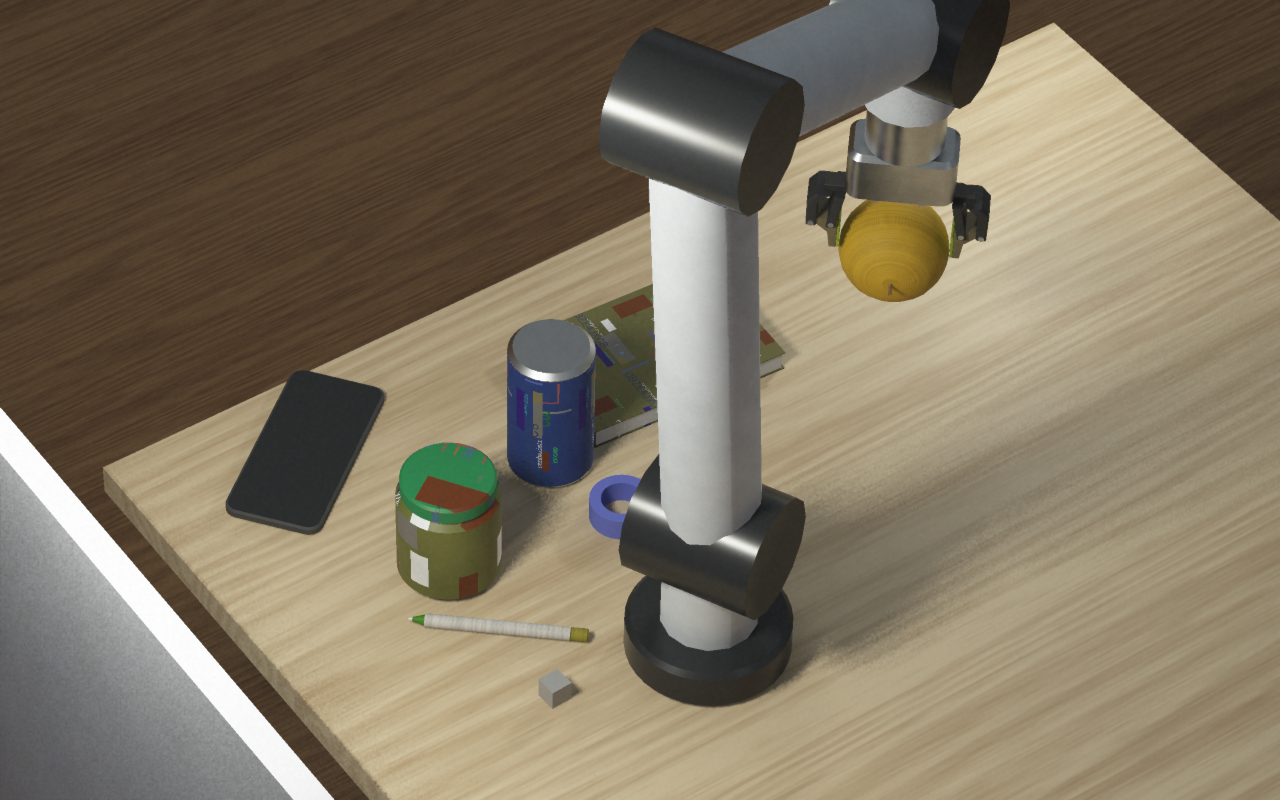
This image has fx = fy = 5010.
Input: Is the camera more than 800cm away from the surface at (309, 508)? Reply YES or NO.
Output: NO.
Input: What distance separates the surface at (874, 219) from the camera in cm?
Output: 372cm.
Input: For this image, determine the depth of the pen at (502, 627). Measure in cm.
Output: 368cm.
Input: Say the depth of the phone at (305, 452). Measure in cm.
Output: 381cm.
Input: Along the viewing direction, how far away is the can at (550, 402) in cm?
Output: 373cm.
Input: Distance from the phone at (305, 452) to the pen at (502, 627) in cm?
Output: 23cm.
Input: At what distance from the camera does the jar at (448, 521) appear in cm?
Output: 365cm.
